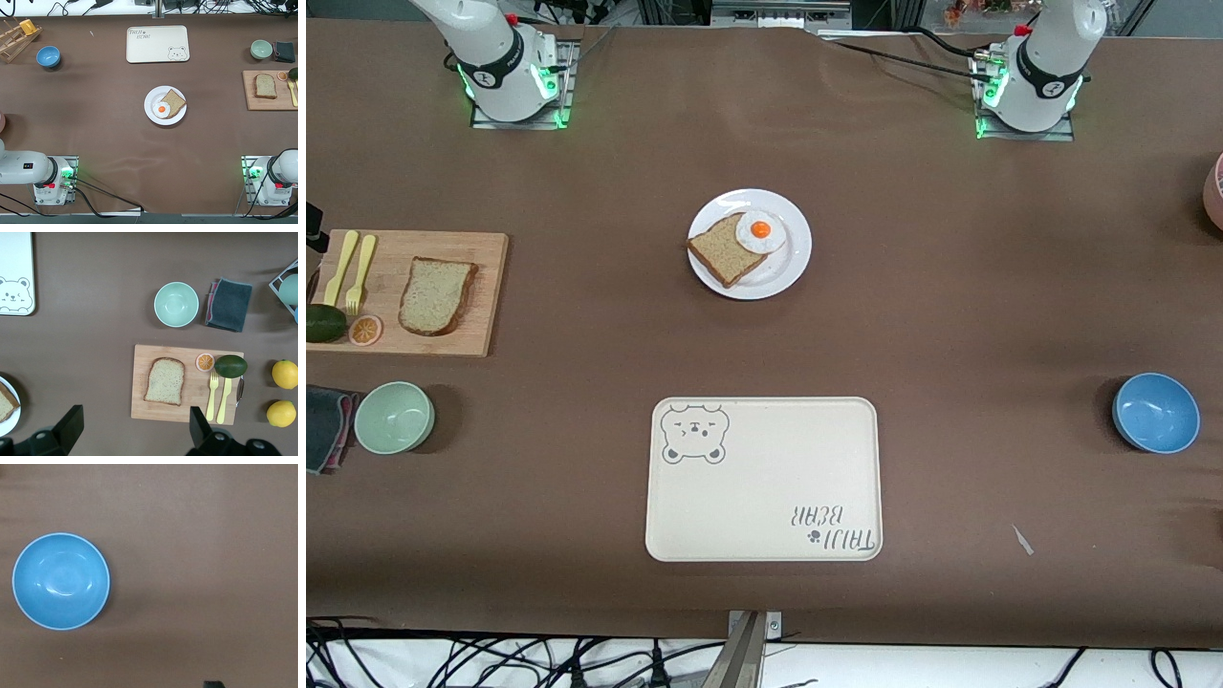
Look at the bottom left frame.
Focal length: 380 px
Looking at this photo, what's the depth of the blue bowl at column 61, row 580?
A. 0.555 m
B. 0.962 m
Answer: A.
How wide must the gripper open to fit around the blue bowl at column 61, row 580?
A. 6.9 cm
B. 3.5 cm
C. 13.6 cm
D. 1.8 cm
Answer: C.
